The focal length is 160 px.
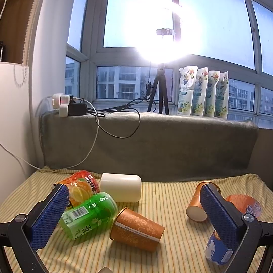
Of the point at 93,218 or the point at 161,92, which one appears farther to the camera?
the point at 161,92

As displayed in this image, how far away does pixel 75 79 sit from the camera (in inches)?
42.43

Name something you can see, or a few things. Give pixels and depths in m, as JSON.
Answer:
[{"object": "red-orange cup", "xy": [84, 186], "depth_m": 0.315}, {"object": "striped yellow cloth", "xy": [173, 270], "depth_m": 0.182}, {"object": "white cup", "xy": [121, 186], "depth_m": 0.347}, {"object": "orange patterned cup", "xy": [137, 229], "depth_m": 0.224}, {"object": "green cup", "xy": [89, 214], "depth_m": 0.255}]

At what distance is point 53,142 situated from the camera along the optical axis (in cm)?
50.0

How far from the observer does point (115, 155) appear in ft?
1.646

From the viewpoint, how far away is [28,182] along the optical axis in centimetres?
39.2

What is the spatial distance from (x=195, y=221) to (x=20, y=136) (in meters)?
0.589

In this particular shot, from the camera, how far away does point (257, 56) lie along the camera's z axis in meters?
1.063

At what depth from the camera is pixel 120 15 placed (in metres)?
1.032

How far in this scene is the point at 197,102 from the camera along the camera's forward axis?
2.134 feet

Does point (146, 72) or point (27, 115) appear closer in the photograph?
point (27, 115)

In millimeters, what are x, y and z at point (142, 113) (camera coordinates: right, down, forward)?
(21, -77, 513)

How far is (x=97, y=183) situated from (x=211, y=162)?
0.400 metres

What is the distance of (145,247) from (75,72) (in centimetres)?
118.1

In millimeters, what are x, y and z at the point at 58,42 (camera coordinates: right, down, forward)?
(-377, -461, 593)

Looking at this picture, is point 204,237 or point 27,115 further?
point 27,115

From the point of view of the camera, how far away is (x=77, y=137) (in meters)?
0.492

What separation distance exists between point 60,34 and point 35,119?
45.1 centimetres
